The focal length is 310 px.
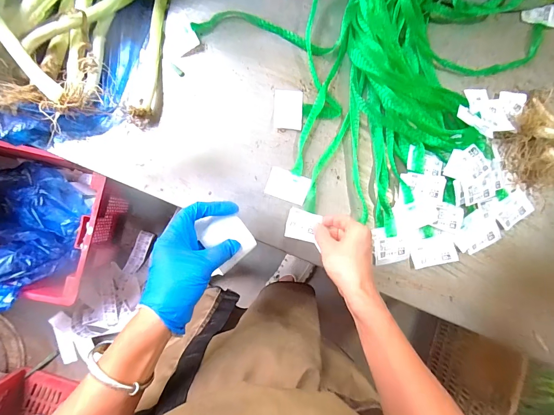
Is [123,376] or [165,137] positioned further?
[165,137]

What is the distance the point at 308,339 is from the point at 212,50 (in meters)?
0.429

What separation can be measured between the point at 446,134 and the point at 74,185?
1222mm

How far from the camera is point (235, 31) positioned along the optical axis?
453 millimetres

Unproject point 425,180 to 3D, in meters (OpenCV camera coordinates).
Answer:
(0.210, -0.038, 0.437)

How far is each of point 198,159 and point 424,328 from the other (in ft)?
4.160

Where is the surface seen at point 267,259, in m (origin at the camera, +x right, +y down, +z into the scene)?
(-0.037, 0.209, 1.250)

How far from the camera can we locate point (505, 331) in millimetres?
490

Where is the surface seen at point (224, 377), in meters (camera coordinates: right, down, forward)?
(-0.056, 0.182, 0.330)

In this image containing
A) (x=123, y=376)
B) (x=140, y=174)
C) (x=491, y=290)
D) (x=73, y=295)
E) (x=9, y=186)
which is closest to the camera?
(x=123, y=376)

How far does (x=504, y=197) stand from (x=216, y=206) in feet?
1.437

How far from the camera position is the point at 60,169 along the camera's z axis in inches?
44.50

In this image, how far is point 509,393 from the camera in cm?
92.0

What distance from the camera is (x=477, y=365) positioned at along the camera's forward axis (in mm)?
1075

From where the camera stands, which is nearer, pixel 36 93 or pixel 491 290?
pixel 36 93

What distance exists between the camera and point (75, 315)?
3.656 ft

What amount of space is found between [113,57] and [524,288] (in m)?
0.708

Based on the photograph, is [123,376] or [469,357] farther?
[469,357]

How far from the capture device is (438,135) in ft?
1.465

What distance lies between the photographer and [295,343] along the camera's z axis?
38.4cm

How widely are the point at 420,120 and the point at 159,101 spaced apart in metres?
0.371

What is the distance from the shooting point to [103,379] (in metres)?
0.267

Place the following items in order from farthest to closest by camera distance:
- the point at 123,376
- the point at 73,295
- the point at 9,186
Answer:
the point at 9,186
the point at 73,295
the point at 123,376
